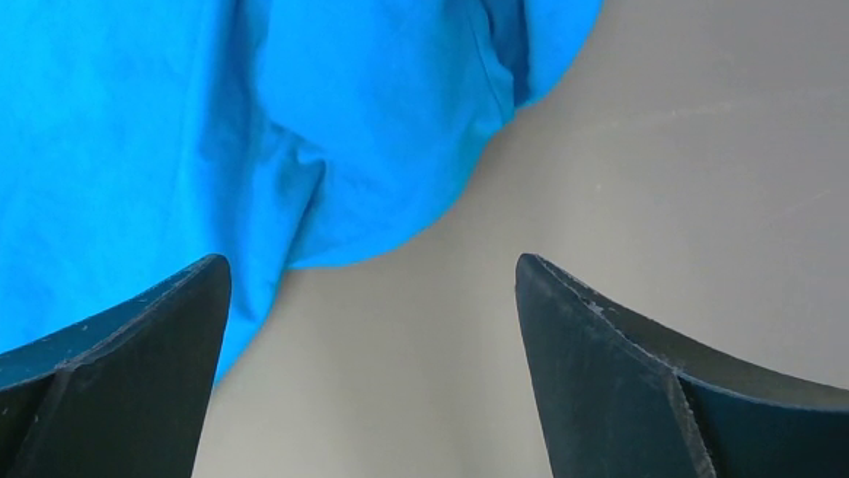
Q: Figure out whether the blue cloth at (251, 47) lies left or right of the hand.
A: left
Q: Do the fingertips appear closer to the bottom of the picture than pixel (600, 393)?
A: no
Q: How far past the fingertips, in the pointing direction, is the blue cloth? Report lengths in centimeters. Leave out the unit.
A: 12.4
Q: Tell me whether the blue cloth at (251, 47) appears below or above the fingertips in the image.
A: above
